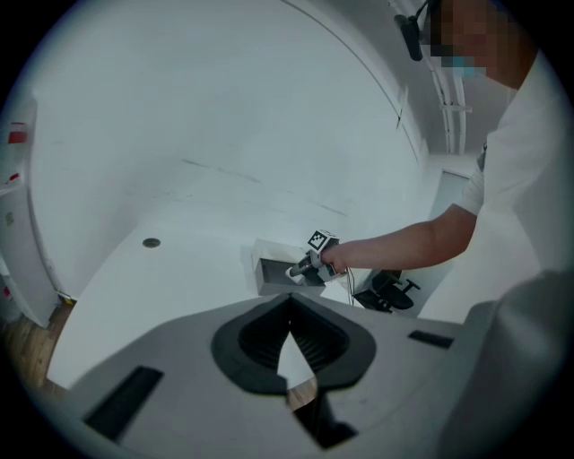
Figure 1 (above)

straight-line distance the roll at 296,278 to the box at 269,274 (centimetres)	9
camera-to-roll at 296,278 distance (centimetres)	43
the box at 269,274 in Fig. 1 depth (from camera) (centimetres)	40
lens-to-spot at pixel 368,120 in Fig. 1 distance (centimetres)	65
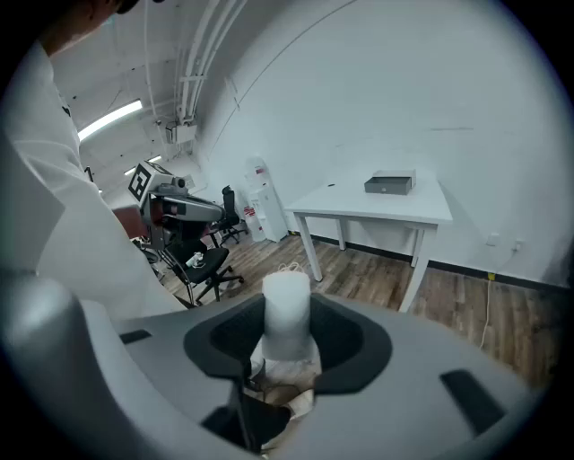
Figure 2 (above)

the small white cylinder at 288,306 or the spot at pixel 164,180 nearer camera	small white cylinder at 288,306
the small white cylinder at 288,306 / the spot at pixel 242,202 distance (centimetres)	276
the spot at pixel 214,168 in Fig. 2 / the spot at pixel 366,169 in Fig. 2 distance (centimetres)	327
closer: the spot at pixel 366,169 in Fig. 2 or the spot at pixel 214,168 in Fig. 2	spot at pixel 366,169 in Fig. 2
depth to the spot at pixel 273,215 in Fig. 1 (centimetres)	67
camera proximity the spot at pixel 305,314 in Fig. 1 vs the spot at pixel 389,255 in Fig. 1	spot at pixel 305,314 in Fig. 1
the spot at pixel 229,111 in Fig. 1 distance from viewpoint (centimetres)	40
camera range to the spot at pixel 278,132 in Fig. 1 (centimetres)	51
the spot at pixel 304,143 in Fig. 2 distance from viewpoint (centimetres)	110
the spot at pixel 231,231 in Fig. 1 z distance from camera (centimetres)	60
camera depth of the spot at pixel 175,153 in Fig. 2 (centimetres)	300
